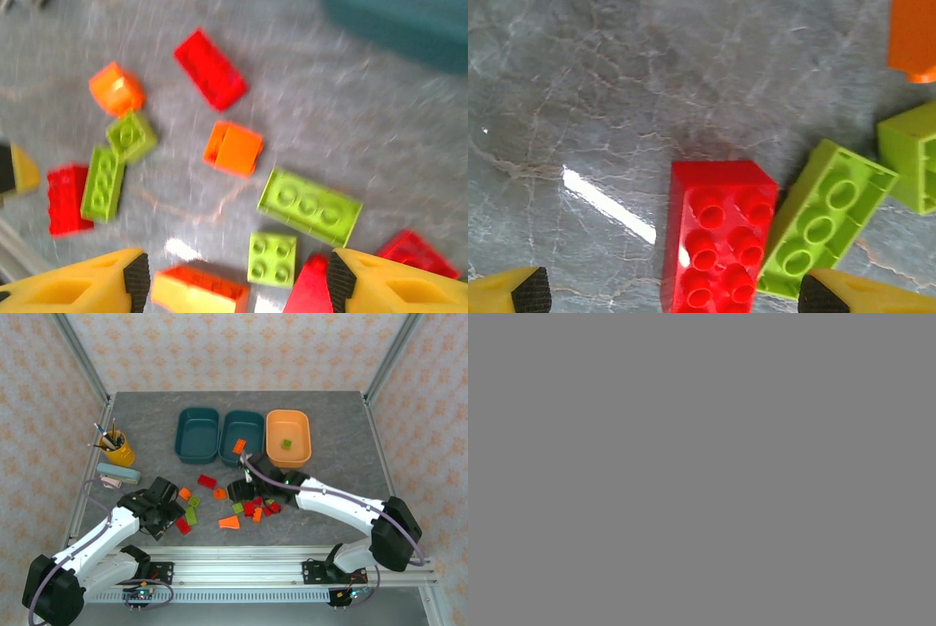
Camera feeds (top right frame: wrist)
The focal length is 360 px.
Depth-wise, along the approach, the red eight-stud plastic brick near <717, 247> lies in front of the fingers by 24 millimetres.
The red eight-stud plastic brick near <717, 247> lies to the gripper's right.
